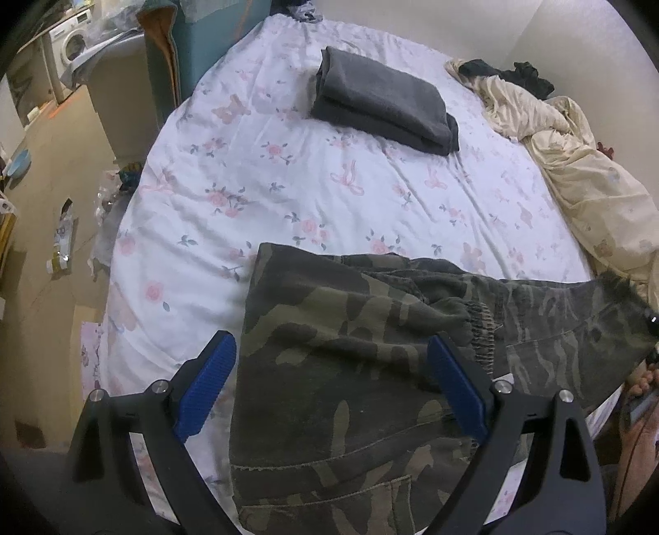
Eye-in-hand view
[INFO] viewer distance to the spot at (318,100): 34.3 cm
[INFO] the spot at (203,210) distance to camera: 24.3 cm
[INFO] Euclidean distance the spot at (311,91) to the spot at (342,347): 42.7 cm
